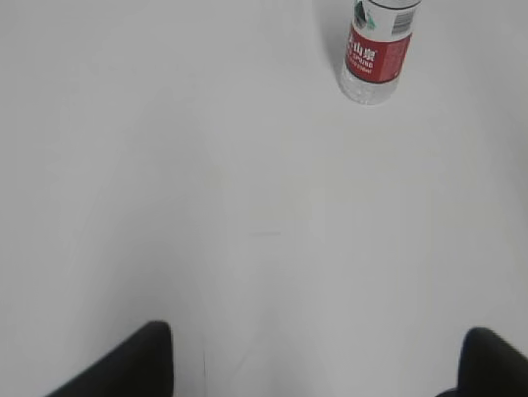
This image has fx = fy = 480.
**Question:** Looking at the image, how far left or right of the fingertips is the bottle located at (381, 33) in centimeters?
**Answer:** right 5.8 cm

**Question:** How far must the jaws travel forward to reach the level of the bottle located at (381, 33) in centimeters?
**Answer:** 37.2 cm

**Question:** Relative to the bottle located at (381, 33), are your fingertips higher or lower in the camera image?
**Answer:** lower

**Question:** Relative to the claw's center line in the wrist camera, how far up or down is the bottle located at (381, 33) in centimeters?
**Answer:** up 7.2 cm

